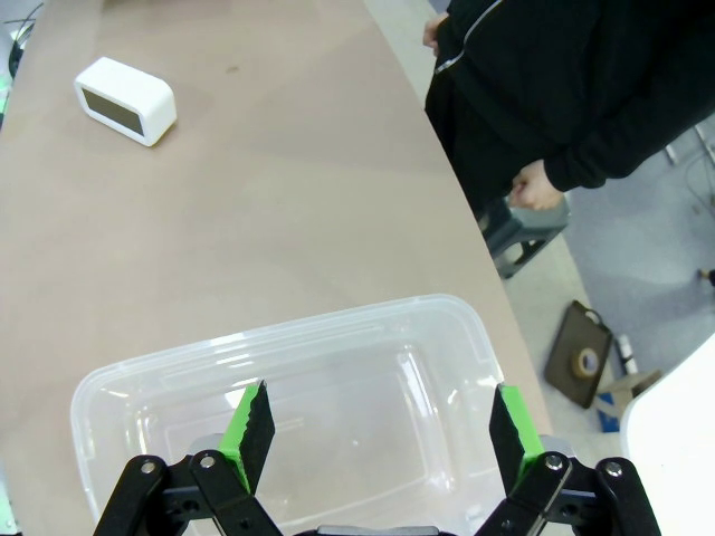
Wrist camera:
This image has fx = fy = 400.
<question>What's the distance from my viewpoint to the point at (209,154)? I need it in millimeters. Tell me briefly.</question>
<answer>The depth of the point at (209,154) is 429 mm.</answer>
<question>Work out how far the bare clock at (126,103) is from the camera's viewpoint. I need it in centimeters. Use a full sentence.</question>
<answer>Looking through the camera, the bare clock at (126,103) is about 35.5 cm away.</answer>
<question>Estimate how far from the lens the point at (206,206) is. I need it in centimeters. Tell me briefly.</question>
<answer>The point at (206,206) sits 40.9 cm from the camera.</answer>
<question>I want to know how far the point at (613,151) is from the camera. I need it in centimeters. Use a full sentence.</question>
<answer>The distance from the camera to the point at (613,151) is 48.2 cm.</answer>
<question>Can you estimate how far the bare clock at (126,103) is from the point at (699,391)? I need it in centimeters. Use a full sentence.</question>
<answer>Taking depth into account, the point at (699,391) and the bare clock at (126,103) are 92.4 cm apart.</answer>
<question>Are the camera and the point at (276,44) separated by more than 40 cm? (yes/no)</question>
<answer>yes</answer>
